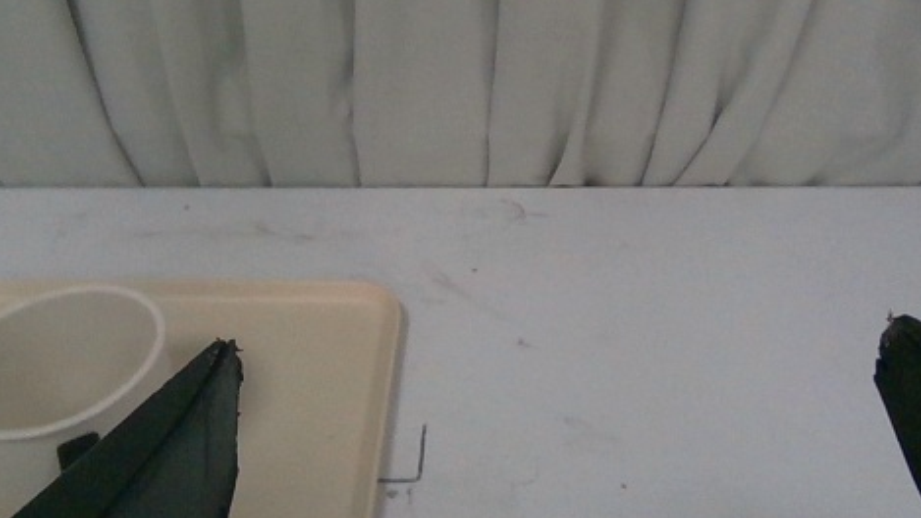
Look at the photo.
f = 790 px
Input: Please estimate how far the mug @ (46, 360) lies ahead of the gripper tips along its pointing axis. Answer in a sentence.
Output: The axial distance from the jaws to the mug @ (46, 360) is 21 centimeters.
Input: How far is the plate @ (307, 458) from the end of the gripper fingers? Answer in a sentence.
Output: The separation between the fingertips and the plate @ (307, 458) measures 34 centimeters.
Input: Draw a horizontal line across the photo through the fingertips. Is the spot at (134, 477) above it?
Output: No.
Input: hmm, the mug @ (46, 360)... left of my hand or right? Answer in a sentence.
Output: To grasp the mug @ (46, 360), the jaws have to slide left.
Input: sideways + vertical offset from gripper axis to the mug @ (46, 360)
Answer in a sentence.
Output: The alignment correction needed for the mug @ (46, 360) in the gripper frame is 22 centimeters left and 21 centimeters down.
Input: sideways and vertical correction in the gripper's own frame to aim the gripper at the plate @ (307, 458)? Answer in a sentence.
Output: The sideways and vertical offset from the gripper's axis to the plate @ (307, 458) is 9 centimeters left and 26 centimeters down.
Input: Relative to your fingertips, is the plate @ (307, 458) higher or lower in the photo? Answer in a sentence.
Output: The plate @ (307, 458) is lower in the photo.
